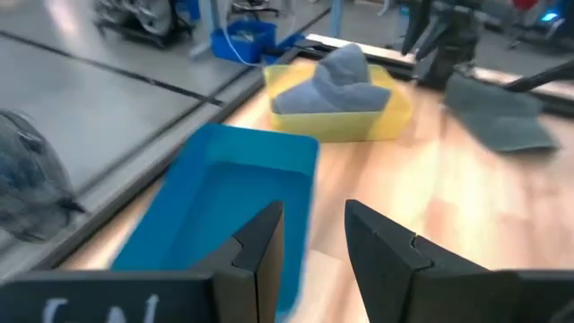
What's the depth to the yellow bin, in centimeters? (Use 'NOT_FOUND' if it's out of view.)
50.5 cm.
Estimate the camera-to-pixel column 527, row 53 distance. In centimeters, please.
324.6 cm.
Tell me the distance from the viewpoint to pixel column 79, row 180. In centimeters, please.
159.0 cm.
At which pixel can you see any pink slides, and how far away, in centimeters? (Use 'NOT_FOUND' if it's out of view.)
NOT_FOUND
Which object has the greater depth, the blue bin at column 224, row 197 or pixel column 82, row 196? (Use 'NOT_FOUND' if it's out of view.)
Pixel column 82, row 196.
